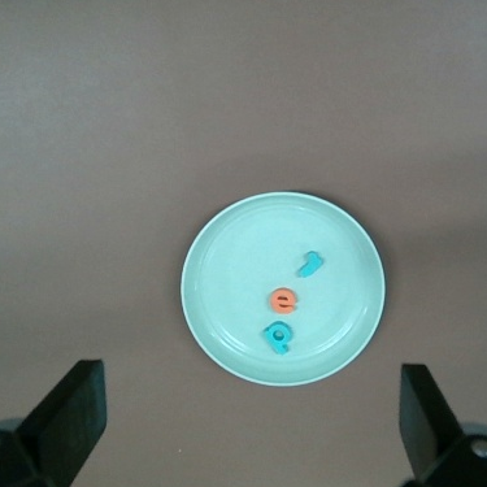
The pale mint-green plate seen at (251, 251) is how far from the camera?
~0.502 m
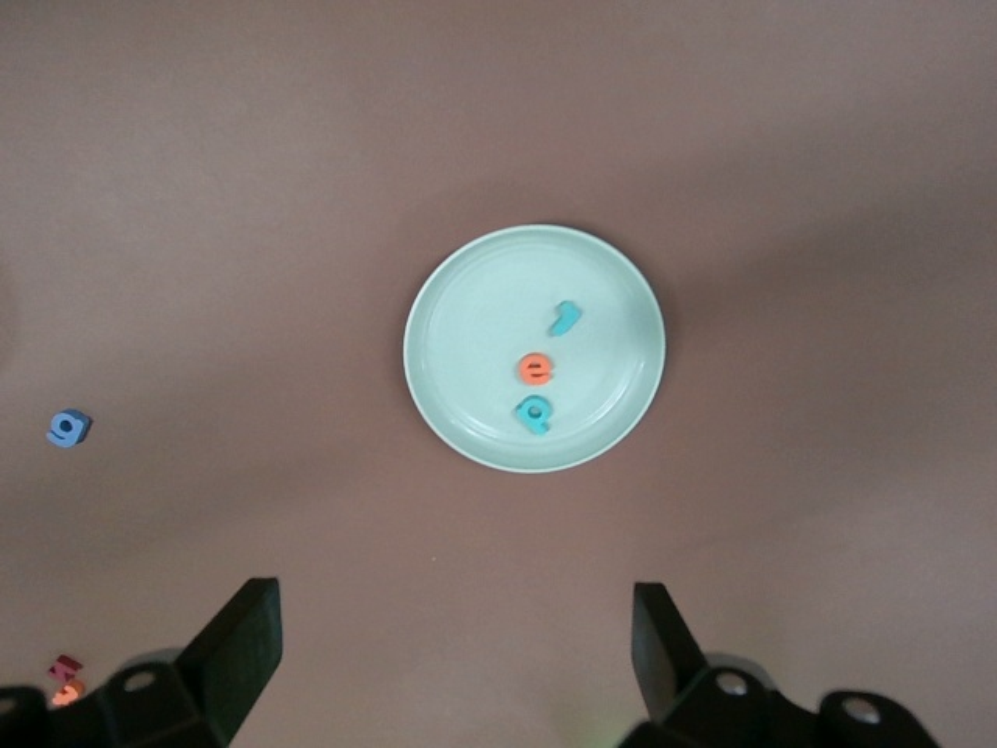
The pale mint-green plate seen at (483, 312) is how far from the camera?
~0.465 m
